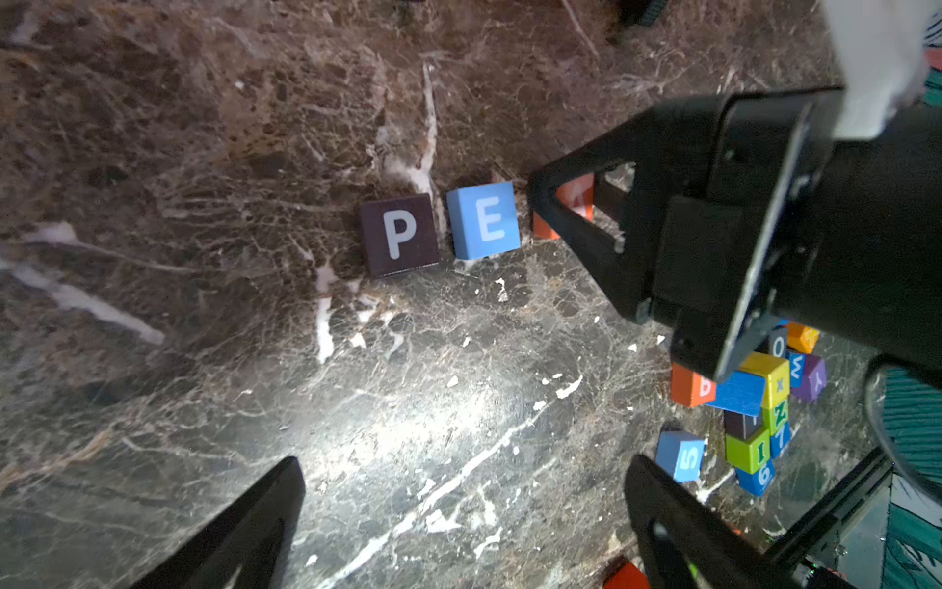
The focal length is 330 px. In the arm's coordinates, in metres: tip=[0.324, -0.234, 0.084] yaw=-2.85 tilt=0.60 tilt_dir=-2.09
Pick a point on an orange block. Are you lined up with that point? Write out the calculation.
Orange block: pixel (692, 389)
Where the gripper would land if it went straight down: (399, 391)
Error right in the image ≈ 0.207 m
Error up in the image ≈ -0.028 m
Image right, in the arm's axes = (cos(yaw), sin(yaw)) = (cos(-2.85), sin(-2.85)) = (-0.958, -0.287)
Image up, in the arm's axes = (-sin(yaw), cos(yaw)) = (0.287, -0.958)
Move = error right * image right + error up * image up = 0.207 * (-0.958, -0.287) + (-0.028) * (0.287, -0.958) = (-0.206, -0.033) m
Target = tip + move = (0.324, -0.234) + (-0.206, -0.033) = (0.118, -0.267) m
Length of the move = sqrt((-0.206)^2 + (-0.033)^2) = 0.209 m
Lined up (within 0.02 m)? 0.209 >= 0.02, so no
